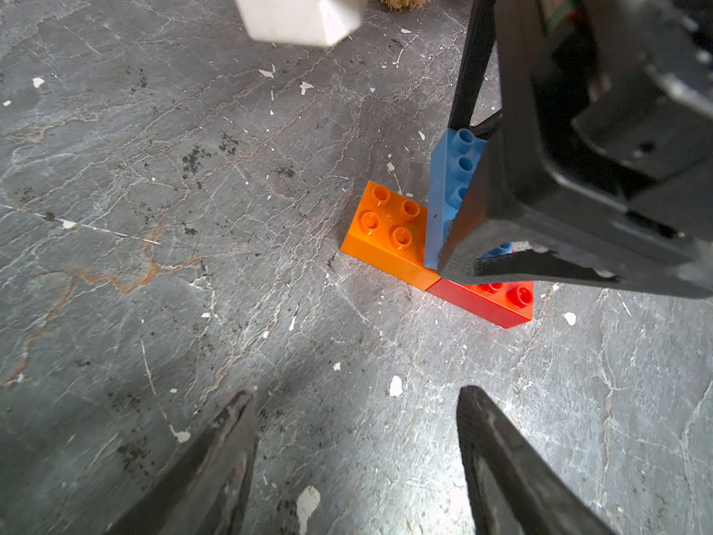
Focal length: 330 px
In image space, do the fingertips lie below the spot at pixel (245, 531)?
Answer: no
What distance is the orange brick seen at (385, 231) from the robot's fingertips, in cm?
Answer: 7.9 cm
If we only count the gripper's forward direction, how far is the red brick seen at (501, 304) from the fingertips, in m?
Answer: 0.063 m
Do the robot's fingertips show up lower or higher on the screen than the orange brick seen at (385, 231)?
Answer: lower
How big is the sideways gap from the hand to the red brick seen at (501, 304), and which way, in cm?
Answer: right: 6.8 cm
